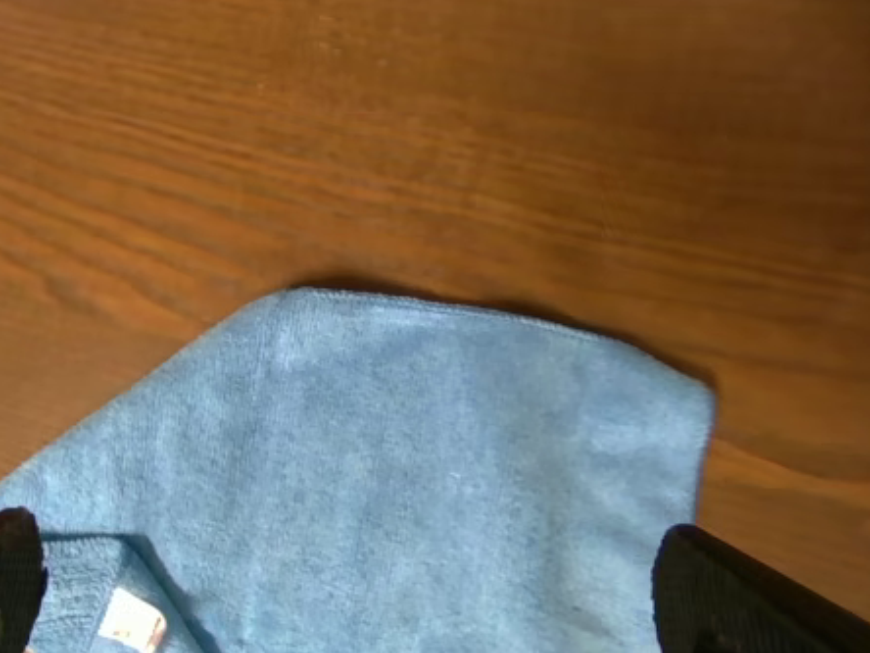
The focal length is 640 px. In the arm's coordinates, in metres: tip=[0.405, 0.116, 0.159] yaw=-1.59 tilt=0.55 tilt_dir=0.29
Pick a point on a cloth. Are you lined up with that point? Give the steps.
Cloth: at (383, 487)
Going straight down, the gripper lands at: (421, 460)
Offset right in the picture: about -0.015 m
Offset up in the picture: about -0.010 m
Picture right, in the arm's axes = (cos(yaw), sin(yaw)) = (cos(-1.59), sin(-1.59)) = (-0.019, -1.000)
Picture up, in the arm's axes = (-sin(yaw), cos(yaw)) = (1.000, -0.019)
Move = offset right * picture right + offset up * picture up = -0.015 * (-0.019, -1.000) + (-0.010) * (1.000, -0.019) = (-0.010, 0.015) m
Target = tip + move = (0.405, 0.116) + (-0.010, 0.015) = (0.395, 0.131) m
Distance to move = sqrt((-0.010)^2 + 0.015^2) = 0.018 m
Lined up (within 0.02 m)? 0.018 < 0.02, so yes
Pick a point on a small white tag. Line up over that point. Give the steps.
Small white tag: at (136, 624)
Going straight down, the gripper lands at: (421, 460)
Offset right in the picture: about -0.116 m
Offset up in the picture: about -0.068 m
Picture right, in the arm's axes = (cos(yaw), sin(yaw)) = (cos(-1.59), sin(-1.59)) = (-0.019, -1.000)
Picture up, in the arm's axes = (-sin(yaw), cos(yaw)) = (1.000, -0.019)
Move = offset right * picture right + offset up * picture up = -0.116 * (-0.019, -1.000) + (-0.068) * (1.000, -0.019) = (-0.066, 0.117) m
Target = tip + move = (0.405, 0.116) + (-0.066, 0.117) = (0.339, 0.233) m
Distance to move = sqrt((-0.066)^2 + 0.117^2) = 0.134 m
Already lined up (within 0.02 m)? 0.134 >= 0.02, so no
